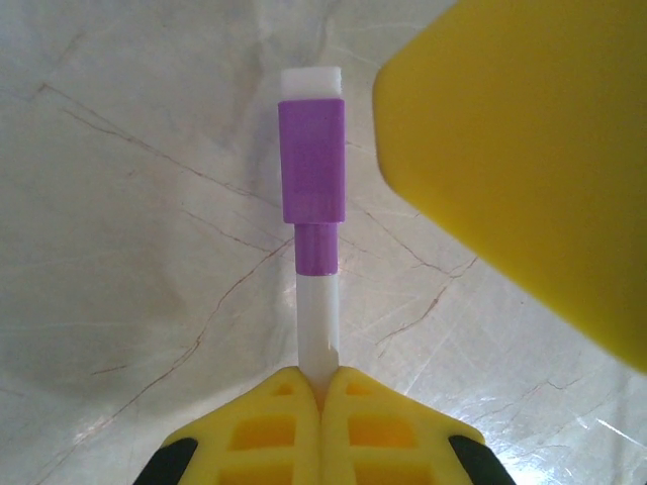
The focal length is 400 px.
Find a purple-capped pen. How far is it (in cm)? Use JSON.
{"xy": [315, 324], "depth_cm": 8.3}
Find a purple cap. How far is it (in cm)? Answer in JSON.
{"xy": [312, 162], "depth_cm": 7.7}
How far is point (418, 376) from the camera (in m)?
0.131
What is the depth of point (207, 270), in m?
0.088
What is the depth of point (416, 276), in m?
0.119
